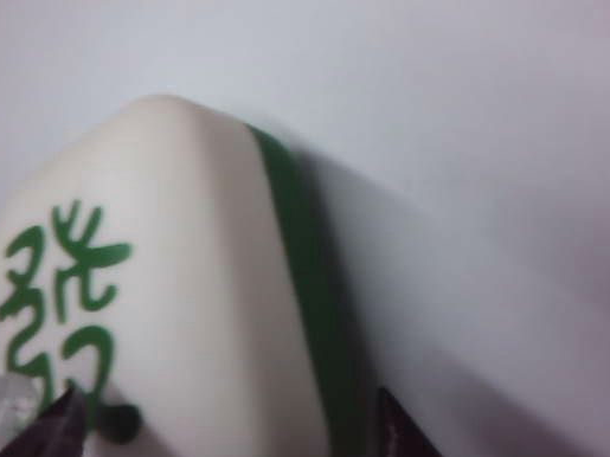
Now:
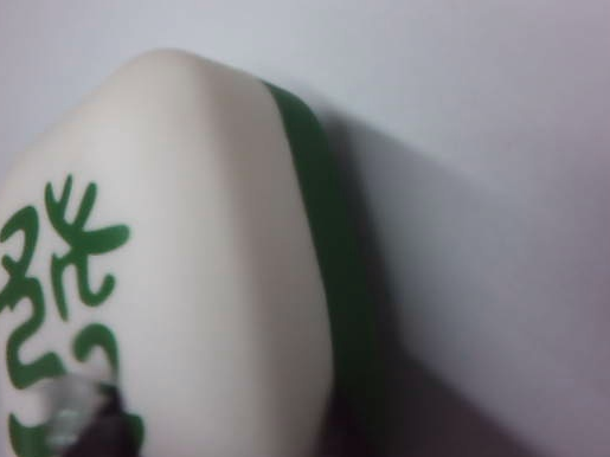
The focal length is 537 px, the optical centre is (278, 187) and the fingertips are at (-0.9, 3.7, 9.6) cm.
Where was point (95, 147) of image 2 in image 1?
[100, 176]
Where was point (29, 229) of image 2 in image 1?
[35, 246]
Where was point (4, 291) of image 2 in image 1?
[7, 301]
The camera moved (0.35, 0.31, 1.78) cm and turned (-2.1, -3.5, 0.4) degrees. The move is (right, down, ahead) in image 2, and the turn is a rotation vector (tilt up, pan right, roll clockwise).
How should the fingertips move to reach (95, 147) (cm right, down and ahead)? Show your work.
Match in image 1: (100, 176)
Lens distortion: small
Corrected for the turn = (100, 176) rotated by (2.1, 3.5, -0.4) degrees = (135, 158)
Disparity in x = 135 - 95 = 40 px
Pixels from centre = 135 - 278 = -143 px
Depth = (focal length × move right - pixels from centre × move ahead) / disparity = (537 × 0.35 - (-143) × 1.78) / 40 = (187.95 - (-254.54)) / 40 = 442.49 / 40 = 11.1 cm
Right of the camera = (x - centre x) × depth / focal length = (95 - 278) × 11.1 / 537 = -3.8 cm
Down from the camera = (y - centre y) × depth / focal length = (147 - 187) × 11.1 / 537 = -0.8 cm
Offset = (right, down, depth) - fingertips = (-3.8, -0.8, 11.1) - (-0.9, 3.7, 9.6) = (-2.9, -4.5, 1.5) cm
Between the fingers? no
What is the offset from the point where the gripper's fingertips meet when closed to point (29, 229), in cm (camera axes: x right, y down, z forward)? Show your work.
Match in image 1: (35, 246)
Lens distortion: small
Corrected for the turn = (35, 246) rotated by (2.1, 3.5, -0.4) degrees = (75, 226)
Disparity in x = 75 - 29 = 46 px
Pixels from centre = 75 - 278 = -203 px
Depth = (focal length × move right - pixels from centre × move ahead) / disparity = (537 × 0.35 - (-203) × 1.78) / 46 = (187.95 - (-361.34)) / 46 = 549.29 / 46 = 11.9 cm
Right of the camera = (x - centre x) × depth / focal length = (29 - 278) × 11.9 / 537 = -5.5 cm
Down from the camera = (y - centre y) × depth / focal length = (229 - 187) × 11.9 / 537 = 0.9 cm
Offset = (right, down, depth) - fingertips = (-5.5, 0.9, 11.9) - (-0.9, 3.7, 9.6) = (-4.6, -2.8, 2.3) cm
Between the fingers? no
